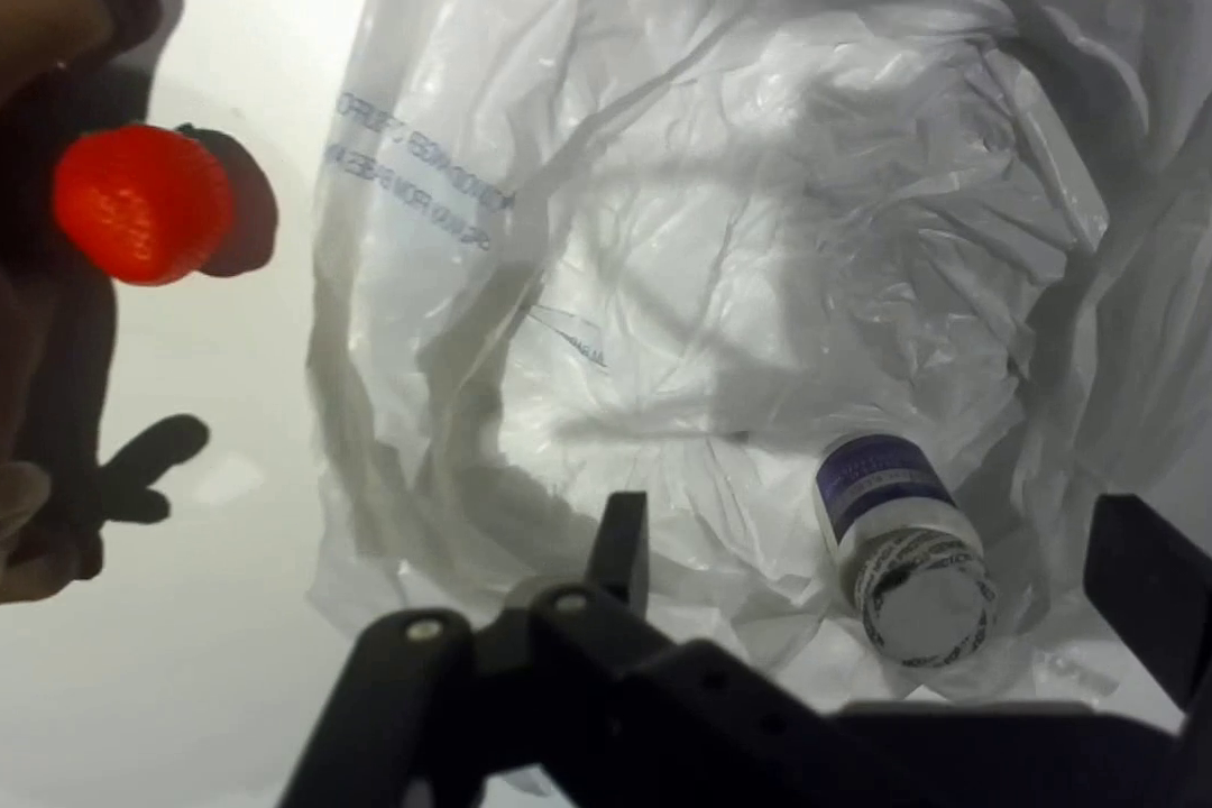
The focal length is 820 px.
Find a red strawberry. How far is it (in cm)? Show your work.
Pixel: (145, 204)
Edges: (140, 125), (150, 285)
Size in pixels = √((150 - 140)² + (285 - 125)²) = 160 px
Real size ≈ 4.5 cm
Depth = focal length · real size / size in pixels = 820 · 4.5 / 160 = 23.1 cm
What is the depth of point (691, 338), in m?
0.28
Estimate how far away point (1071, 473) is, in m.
0.30
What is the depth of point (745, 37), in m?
0.25
